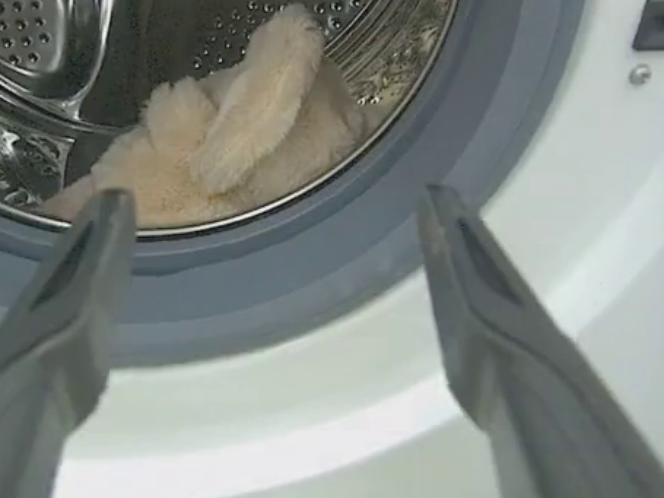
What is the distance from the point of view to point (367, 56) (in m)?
0.402

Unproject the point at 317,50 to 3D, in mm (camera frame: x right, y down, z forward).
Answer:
(-10, -116, 409)

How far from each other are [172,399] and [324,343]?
0.270 feet

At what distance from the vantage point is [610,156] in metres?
0.322

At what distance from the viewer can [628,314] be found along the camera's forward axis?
0.357 metres

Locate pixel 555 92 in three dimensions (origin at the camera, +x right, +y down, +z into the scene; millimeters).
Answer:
(92, -64, 294)

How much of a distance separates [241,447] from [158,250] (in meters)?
0.115

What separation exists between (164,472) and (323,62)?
0.245 metres

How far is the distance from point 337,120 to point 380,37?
54 millimetres

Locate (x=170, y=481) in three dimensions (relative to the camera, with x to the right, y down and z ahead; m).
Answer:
(-0.086, 0.122, 0.383)

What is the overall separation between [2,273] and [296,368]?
15.2cm

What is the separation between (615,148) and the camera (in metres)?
0.319

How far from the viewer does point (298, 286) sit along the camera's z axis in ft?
1.112

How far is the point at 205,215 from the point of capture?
1.367 feet

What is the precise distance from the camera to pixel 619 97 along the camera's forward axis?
0.994ft

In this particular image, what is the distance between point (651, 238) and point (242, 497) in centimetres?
24.3

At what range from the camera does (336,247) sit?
0.351m

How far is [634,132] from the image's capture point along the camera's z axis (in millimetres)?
315
